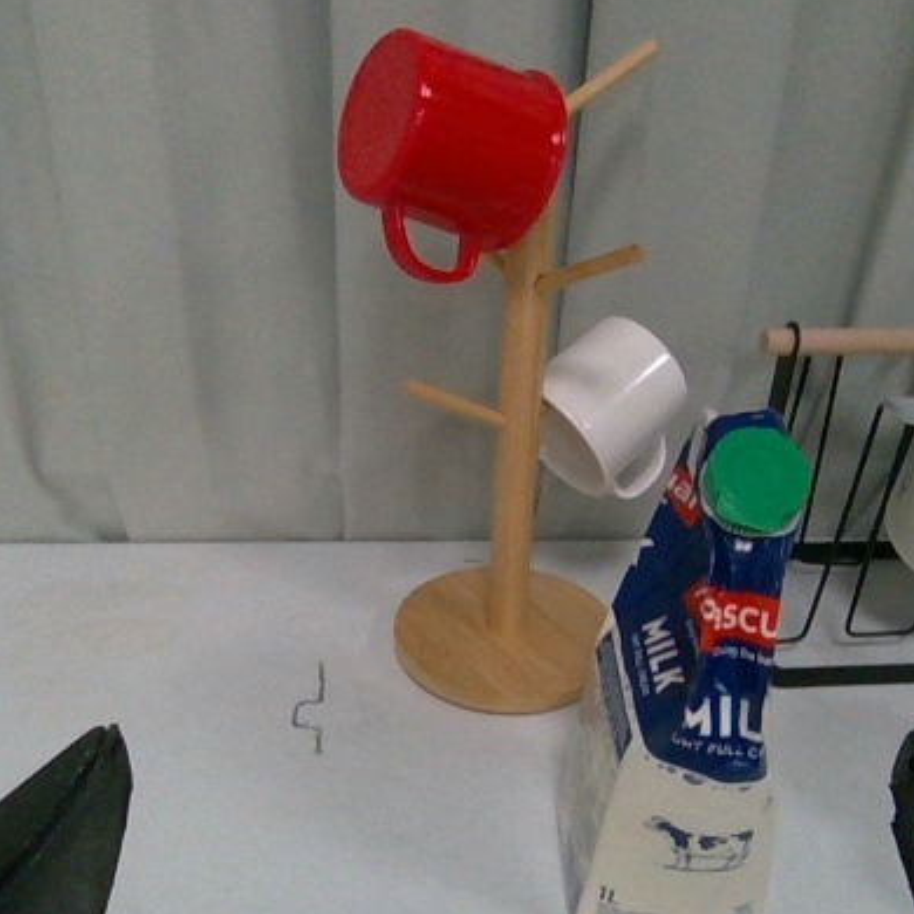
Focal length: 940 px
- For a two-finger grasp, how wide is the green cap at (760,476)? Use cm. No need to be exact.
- I'd put it at 3 centimetres.
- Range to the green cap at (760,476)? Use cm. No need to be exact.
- About 27 centimetres.
